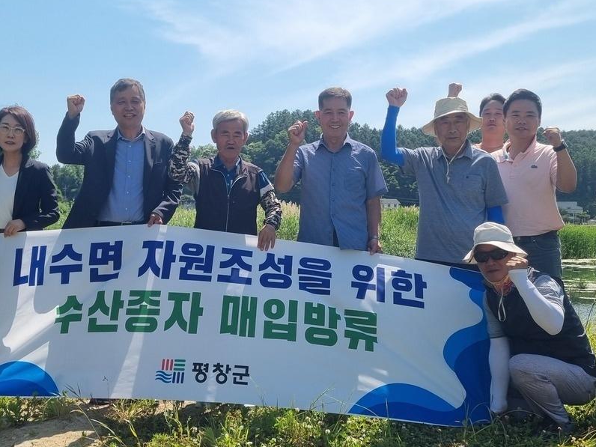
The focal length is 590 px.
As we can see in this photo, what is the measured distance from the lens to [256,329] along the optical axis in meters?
4.04

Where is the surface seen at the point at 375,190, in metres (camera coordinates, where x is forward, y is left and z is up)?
(4.39, -0.55, 0.24)

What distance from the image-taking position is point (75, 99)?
405 centimetres

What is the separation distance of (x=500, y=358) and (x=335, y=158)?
5.69 feet

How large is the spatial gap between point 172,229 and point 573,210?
5577 centimetres

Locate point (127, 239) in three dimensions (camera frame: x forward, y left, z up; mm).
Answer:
(4144, 1219, -113)

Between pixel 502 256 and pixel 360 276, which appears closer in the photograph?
pixel 502 256

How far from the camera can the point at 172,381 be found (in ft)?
12.5

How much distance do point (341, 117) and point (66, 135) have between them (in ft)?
6.40

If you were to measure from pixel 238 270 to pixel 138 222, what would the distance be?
0.82 m

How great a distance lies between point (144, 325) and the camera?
3937 mm

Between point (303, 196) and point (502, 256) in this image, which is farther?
point (303, 196)

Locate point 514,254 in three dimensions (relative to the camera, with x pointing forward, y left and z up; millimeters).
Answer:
(3633, -1266, -187)

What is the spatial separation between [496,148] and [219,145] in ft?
7.40

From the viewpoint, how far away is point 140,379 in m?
3.79

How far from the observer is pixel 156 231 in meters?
4.16

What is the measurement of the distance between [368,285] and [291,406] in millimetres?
1034

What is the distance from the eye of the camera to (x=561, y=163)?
4.29 metres

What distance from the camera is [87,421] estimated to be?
3.73 m

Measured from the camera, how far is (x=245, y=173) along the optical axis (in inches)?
170
